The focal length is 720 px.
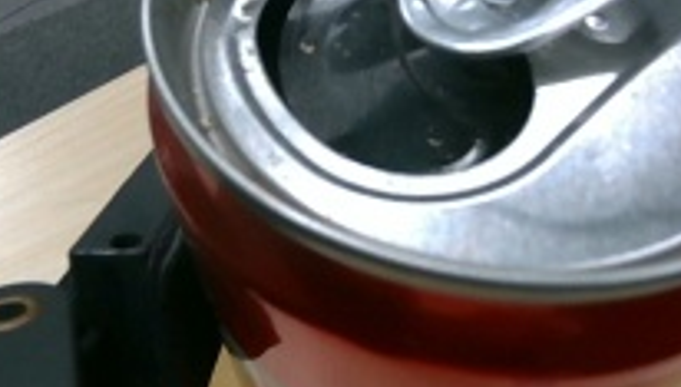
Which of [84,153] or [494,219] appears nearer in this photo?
[494,219]

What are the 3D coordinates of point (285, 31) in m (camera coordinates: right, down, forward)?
(-0.006, -0.018, 0.080)

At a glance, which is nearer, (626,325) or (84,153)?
(626,325)

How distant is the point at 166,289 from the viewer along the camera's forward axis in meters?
0.077

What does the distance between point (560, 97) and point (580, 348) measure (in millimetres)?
25

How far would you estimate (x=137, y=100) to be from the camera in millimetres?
467

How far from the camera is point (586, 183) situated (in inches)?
2.61

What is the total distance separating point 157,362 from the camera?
77mm

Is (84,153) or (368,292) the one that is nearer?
(368,292)

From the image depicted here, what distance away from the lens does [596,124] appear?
69 mm

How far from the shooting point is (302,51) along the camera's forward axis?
0.078m

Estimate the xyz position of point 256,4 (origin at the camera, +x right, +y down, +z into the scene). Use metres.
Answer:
(-0.009, -0.021, 0.079)

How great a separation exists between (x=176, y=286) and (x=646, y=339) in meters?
0.047

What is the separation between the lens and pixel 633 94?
71 millimetres

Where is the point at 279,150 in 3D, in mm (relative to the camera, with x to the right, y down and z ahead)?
(-6, -4, 69)

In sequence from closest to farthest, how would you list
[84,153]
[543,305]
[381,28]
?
[543,305], [381,28], [84,153]

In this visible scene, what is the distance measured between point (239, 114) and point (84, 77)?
152.8 centimetres

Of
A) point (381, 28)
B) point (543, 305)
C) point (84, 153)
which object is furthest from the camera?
point (84, 153)

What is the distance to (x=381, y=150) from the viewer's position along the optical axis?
2.86 inches

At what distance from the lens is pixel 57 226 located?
404mm

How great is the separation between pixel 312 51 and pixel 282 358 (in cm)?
3.2

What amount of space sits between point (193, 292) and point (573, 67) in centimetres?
4.8
